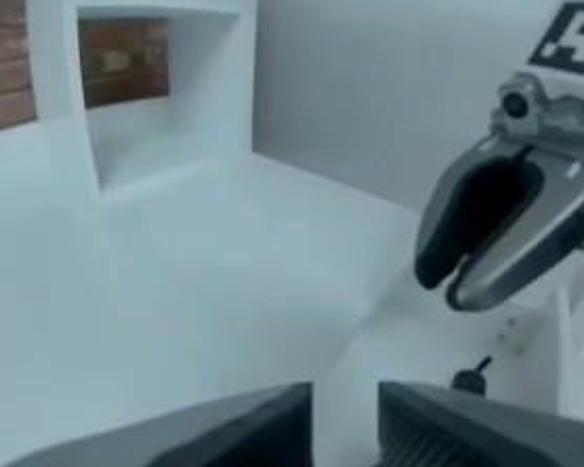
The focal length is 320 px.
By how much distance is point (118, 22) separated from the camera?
0.542m

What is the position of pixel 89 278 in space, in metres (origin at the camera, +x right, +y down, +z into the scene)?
(-0.206, 0.045, 0.299)

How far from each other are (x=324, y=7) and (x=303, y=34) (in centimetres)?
8.9

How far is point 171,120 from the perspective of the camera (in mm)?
635

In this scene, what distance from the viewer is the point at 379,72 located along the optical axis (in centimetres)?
66.9

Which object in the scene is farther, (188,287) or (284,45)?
(284,45)

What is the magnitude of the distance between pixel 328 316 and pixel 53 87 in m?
0.444

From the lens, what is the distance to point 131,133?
582 mm

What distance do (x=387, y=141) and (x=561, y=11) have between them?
60.9 cm

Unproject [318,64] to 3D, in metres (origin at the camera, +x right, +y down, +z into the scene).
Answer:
(0.059, -0.433, 0.751)

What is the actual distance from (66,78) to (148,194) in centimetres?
17.9

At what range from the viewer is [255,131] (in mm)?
968

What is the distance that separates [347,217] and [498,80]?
1.492ft

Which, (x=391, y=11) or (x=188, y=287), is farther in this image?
(x=391, y=11)

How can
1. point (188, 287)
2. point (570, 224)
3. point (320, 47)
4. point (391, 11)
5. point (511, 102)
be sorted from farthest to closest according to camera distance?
point (320, 47) → point (391, 11) → point (188, 287) → point (511, 102) → point (570, 224)

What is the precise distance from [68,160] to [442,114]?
69.6 cm

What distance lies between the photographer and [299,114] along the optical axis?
0.849 metres

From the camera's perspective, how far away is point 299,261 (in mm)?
344

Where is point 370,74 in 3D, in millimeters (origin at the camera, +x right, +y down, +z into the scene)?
(178, -375, 683)

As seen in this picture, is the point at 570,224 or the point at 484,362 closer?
the point at 570,224

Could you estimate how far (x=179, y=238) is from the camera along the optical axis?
36.0 centimetres

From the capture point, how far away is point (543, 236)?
0.119 m

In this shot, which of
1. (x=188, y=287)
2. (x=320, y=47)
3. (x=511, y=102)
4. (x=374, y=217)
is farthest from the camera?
(x=320, y=47)
